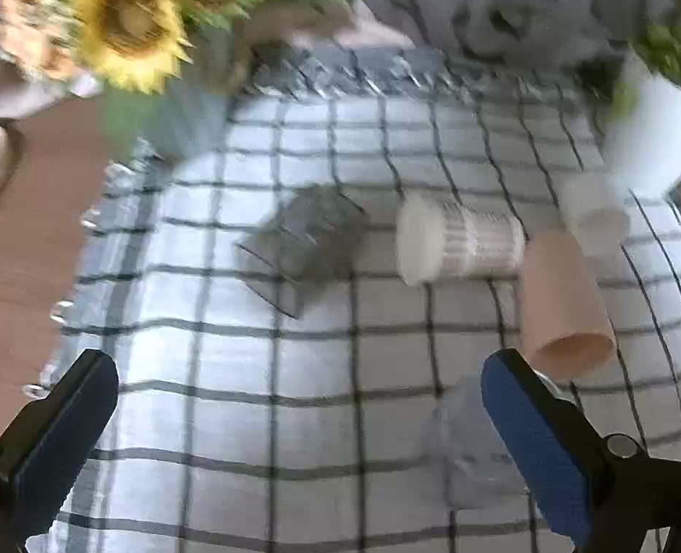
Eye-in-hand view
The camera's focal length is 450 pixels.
If you measured from the camera, how much farther would the spot at pixel (202, 171) be than the spot at pixel (159, 421)? Reply in plain English.
13.8cm farther.
Estimate how far from the lens the spot at pixel (576, 448) is. Reply in plain English.
Roughly 6.9cm.
Need depth of the spot at pixel (133, 401) from the camera. Reply in plain English.
Roughly 29.0cm.
If I drew a straight line from the spot at pixel (236, 113) to the spot at pixel (576, 448), how long would it be? Reply in plain English.
Close to 49.2cm.
Is the separation between the spot at pixel (267, 163) and the camera under 80cm?
yep
distance the spot at pixel (133, 401) and the spot at pixel (267, 163)
Reply in plain English.
Best guess: 26.4cm.
